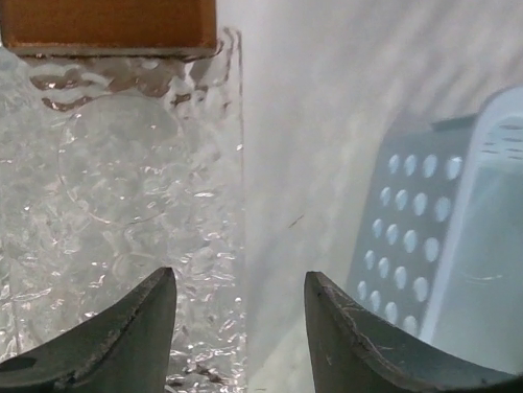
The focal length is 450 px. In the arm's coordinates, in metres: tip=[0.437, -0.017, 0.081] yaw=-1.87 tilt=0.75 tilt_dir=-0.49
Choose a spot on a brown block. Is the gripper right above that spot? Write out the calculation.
Brown block: at (69, 16)
Where the gripper would land: (215, 248)
Error right in the picture ≈ -0.047 m
Error up in the picture ≈ 0.080 m
Picture right, in the arm's axes = (cos(yaw), sin(yaw)) = (cos(-1.87), sin(-1.87)) = (-0.295, -0.956)
Picture up, in the arm's axes = (-sin(yaw), cos(yaw)) = (0.956, -0.295)
Move = error right × picture right + error up × picture up = -0.047 × (-0.295, -0.956) + 0.080 × (0.956, -0.295) = (0.090, 0.021) m
Target = tip + move = (0.437, -0.017) + (0.090, 0.021) = (0.527, 0.004) m
Length of the move = √(0.090² + 0.021²) = 0.092 m
Lined up (within 0.02 m)? 0.092 ≥ 0.02, so no
